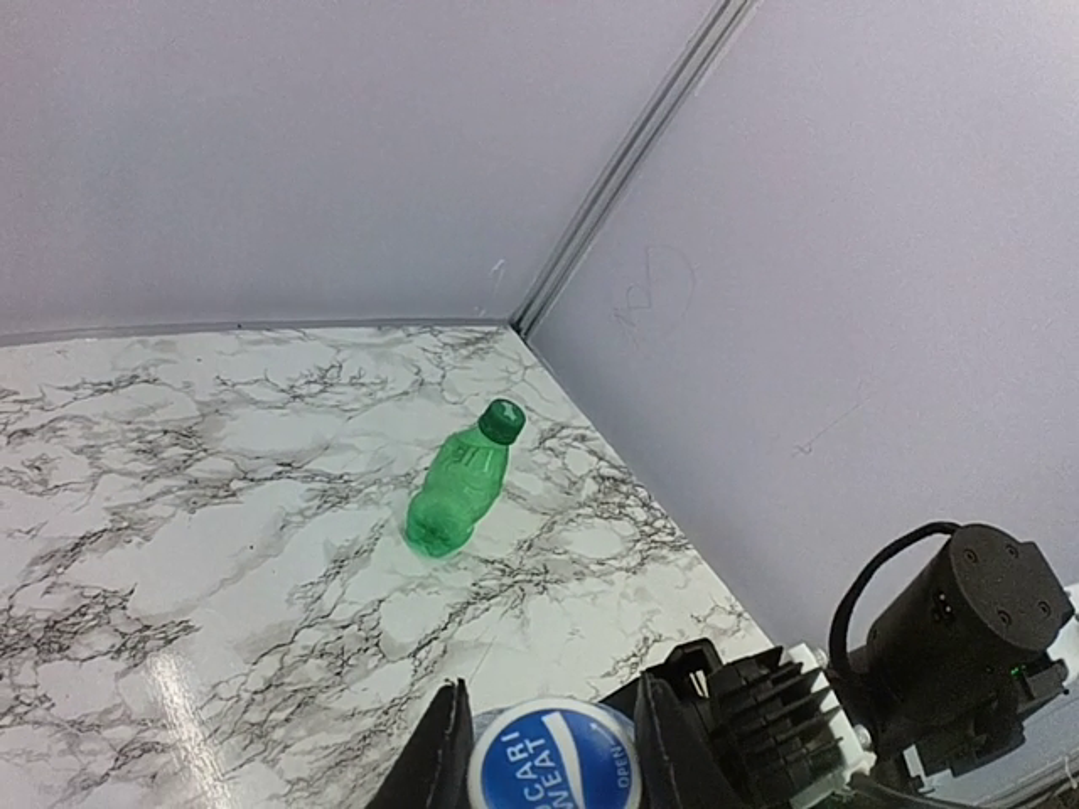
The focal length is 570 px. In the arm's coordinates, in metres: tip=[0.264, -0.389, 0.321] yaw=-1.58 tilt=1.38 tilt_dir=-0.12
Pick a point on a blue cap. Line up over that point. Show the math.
Blue cap: pixel (553, 762)
Where the gripper would land: (555, 711)
Gap right in the picture ≈ -0.002 m
Gap up in the picture ≈ -0.012 m
Picture right, in the arm's axes = (cos(yaw), sin(yaw)) = (cos(-1.58), sin(-1.58)) = (-0.009, -1.000)
Picture up, in the arm's axes = (-sin(yaw), cos(yaw)) = (1.000, -0.009)
Move = gap right × picture right + gap up × picture up = -0.002 × (-0.009, -1.000) + (-0.012) × (1.000, -0.009) = (-0.012, 0.002) m
New position = tip + move = (0.264, -0.389) + (-0.012, 0.002) = (0.252, -0.387) m
Distance to move = √((-0.012)² + 0.002²) = 0.012 m
Lined up before the move (within 0.02 m)? 0.012 < 0.02, so yes
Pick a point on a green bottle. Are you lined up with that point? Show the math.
Green bottle: pixel (452, 498)
Where the gripper would land: (555, 711)
Gap right in the picture ≈ 0.043 m (measured in the arm's xy plane; from this camera angle, the point appears left of the landing spot)
Gap up in the picture ≈ 0.274 m
Picture right, in the arm's axes = (cos(yaw), sin(yaw)) = (cos(-1.58), sin(-1.58)) = (-0.009, -1.000)
Picture up, in the arm's axes = (-sin(yaw), cos(yaw)) = (1.000, -0.009)
Move = gap right × picture right + gap up × picture up = 0.043 × (-0.009, -1.000) + 0.274 × (1.000, -0.009) = (0.274, -0.045) m
New position = tip + move = (0.264, -0.389) + (0.274, -0.045) = (0.538, -0.434) m
Distance to move = √(0.274² + (-0.045)²) = 0.278 m
Lined up (within 0.02 m)? 0.278 ≥ 0.02, so no
